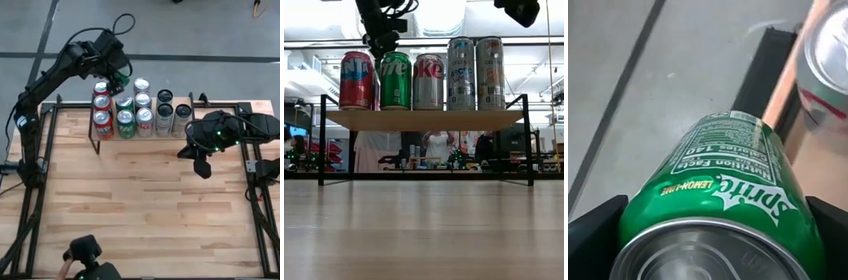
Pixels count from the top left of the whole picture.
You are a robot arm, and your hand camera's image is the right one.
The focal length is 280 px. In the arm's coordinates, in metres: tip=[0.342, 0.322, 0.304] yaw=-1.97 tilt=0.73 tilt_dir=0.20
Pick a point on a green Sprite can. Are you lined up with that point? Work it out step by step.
Green Sprite can: at (730, 208)
Going straight down, the gripper lands at: (714, 208)
Gap right in the image ~ 0.019 m
Gap up in the image ~ -0.003 m
Image right, in the arm's axes = (cos(yaw), sin(yaw)) = (cos(-1.97), sin(-1.97)) = (-0.389, -0.921)
Image up, in the arm's axes = (-sin(yaw), cos(yaw)) = (0.921, -0.389)
Move = gap right * image right + gap up * image up = 0.019 * (-0.389, -0.921) + (-0.003) * (0.921, -0.389) = (-0.010, -0.016) m
Target = tip + move = (0.342, 0.322) + (-0.010, -0.016) = (0.332, 0.306) m
Length of the move = sqrt((-0.010)**2 + (-0.016)**2) = 0.019 m
Lined up (within 0.02 m)? 0.019 < 0.02, so yes
